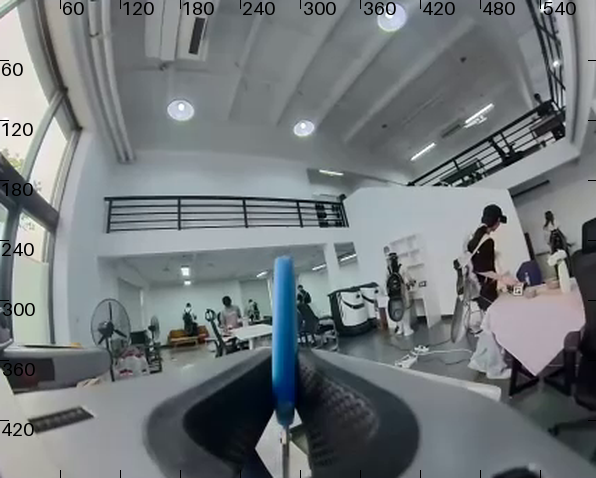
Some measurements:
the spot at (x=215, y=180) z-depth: 450 cm
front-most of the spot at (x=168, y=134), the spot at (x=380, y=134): the spot at (x=168, y=134)
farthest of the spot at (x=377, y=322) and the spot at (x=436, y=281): the spot at (x=377, y=322)
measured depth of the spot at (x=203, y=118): 456 cm
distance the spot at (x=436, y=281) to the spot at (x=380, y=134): 483 cm
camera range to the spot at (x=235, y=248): 408 cm
